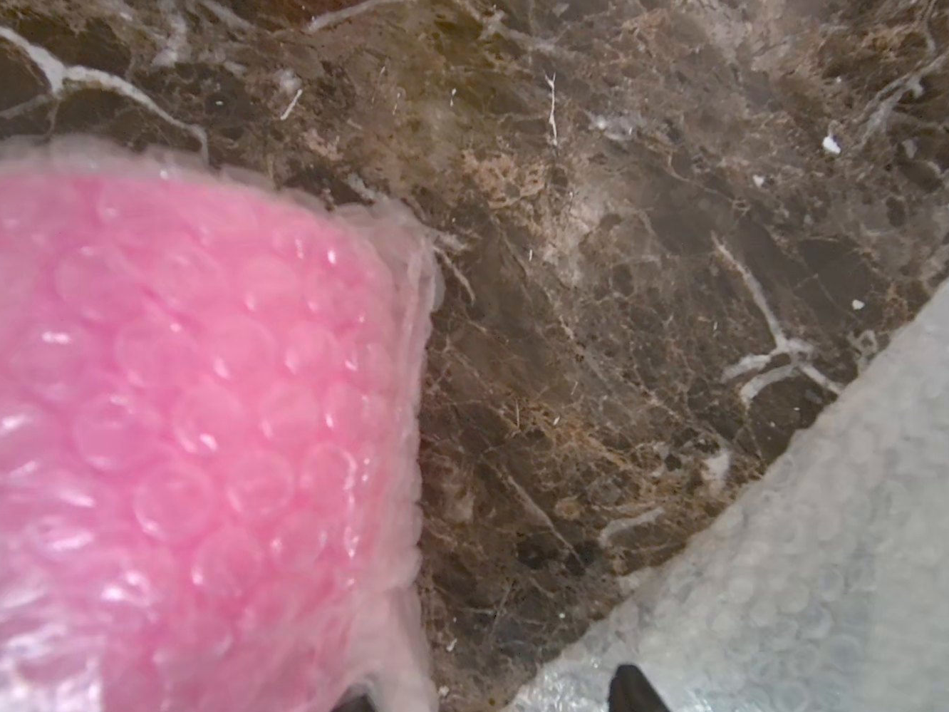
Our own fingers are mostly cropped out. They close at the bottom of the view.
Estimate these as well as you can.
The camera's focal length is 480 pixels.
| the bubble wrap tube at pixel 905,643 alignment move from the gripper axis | 12 cm right / 3 cm down. |
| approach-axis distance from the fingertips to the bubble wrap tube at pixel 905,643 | 4 cm. |
